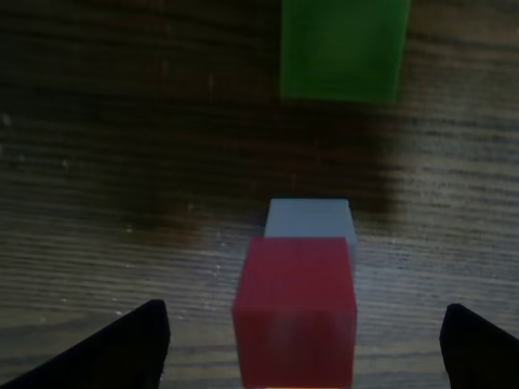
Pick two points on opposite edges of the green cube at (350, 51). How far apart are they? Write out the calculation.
Physical size ≈ 2.5 cm
Edge pixels: (282, 50), (403, 52)
Apparent size = √((403 − 282)² + (52 − 50)²) = 121 px
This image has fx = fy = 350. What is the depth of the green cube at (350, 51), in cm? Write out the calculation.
Distance from the camera = focal length × physical size / apparent size = 350 × 2.5 / 121 = 7.2 cm
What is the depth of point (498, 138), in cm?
10.9
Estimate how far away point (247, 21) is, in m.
0.096
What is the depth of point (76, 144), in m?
0.111
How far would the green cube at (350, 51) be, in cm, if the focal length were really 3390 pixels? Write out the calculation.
Distance from the camera = focal length × physical size / apparent size = 3390 × 2.5 / 121 = 70.0 cm
